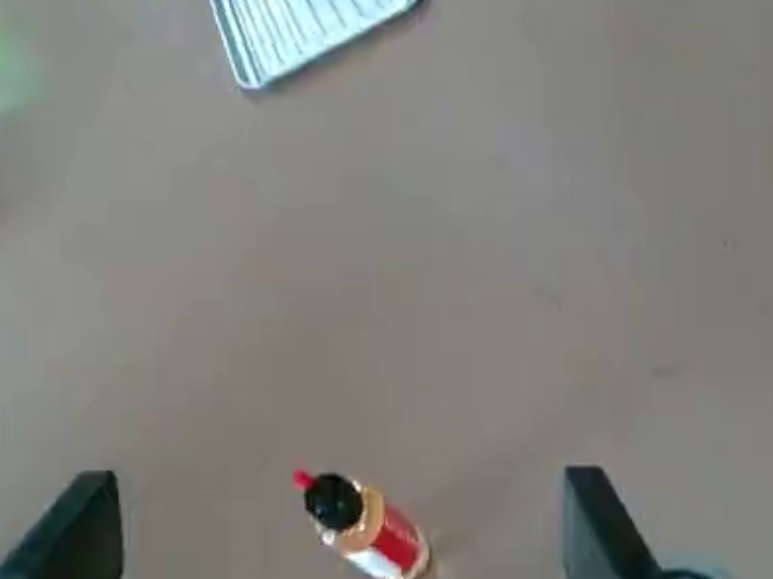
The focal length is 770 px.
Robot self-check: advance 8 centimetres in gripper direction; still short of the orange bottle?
Yes

